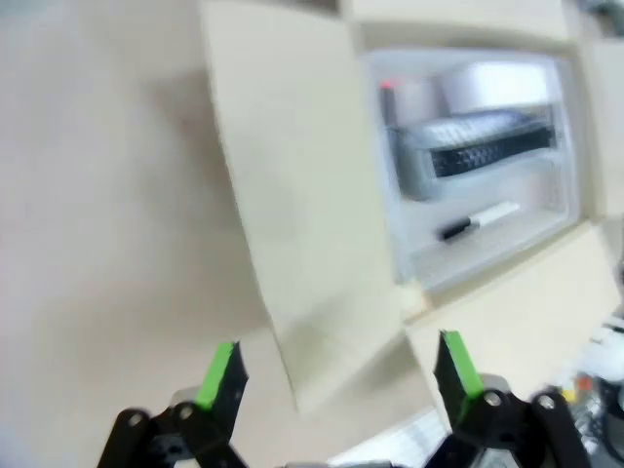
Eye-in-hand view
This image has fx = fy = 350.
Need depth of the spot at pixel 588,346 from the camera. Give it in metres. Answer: 0.593 m.
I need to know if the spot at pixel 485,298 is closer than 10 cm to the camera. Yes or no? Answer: No
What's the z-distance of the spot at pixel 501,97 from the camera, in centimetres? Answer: 31.8 cm or so.
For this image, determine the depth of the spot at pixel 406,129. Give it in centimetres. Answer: The spot at pixel 406,129 sits about 30.8 cm away.
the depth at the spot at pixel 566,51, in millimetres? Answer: About 336 mm from the camera.
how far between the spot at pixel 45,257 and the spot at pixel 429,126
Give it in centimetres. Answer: 38.0 cm
